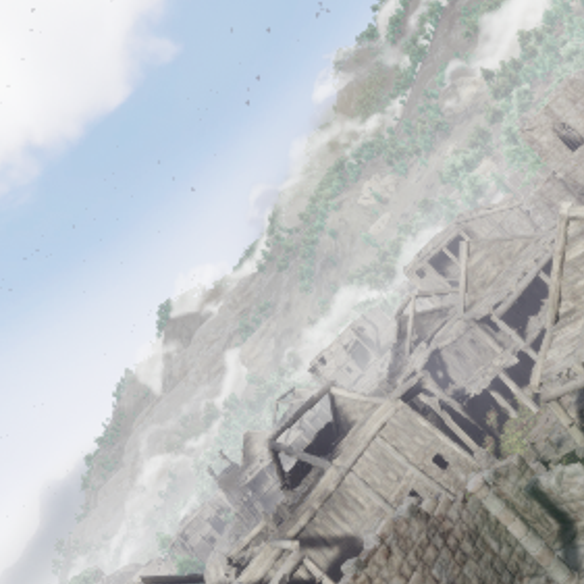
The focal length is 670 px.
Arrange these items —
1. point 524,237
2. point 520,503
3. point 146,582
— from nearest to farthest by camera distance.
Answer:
point 520,503 → point 146,582 → point 524,237

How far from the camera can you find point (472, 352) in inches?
1568

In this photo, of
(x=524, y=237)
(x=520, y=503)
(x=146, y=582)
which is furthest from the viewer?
(x=524, y=237)

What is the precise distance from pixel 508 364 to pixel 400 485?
8.80m

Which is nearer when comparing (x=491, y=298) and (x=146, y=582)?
(x=146, y=582)

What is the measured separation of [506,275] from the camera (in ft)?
130

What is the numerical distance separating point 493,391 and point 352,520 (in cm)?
1102

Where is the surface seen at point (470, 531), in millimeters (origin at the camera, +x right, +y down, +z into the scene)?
(5721, 7478, 20684)

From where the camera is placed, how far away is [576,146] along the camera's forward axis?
5346 cm

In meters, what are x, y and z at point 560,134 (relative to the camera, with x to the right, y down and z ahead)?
(22.76, -13.33, 53.20)

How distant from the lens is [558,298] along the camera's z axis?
2217cm

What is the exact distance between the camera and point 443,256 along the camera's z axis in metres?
64.4

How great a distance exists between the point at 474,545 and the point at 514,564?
153 centimetres

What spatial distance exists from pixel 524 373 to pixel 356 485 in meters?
12.1

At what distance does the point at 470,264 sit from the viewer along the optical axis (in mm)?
40126

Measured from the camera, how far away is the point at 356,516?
32.0 m

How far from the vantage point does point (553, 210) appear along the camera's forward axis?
54556 millimetres

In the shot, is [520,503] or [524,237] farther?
[524,237]

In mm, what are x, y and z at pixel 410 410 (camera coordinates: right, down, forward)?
(6444, 6208, 34876)

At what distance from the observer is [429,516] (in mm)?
20415

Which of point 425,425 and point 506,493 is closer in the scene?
point 506,493

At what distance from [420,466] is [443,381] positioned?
1158cm

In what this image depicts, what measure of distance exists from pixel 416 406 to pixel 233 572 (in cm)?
1871
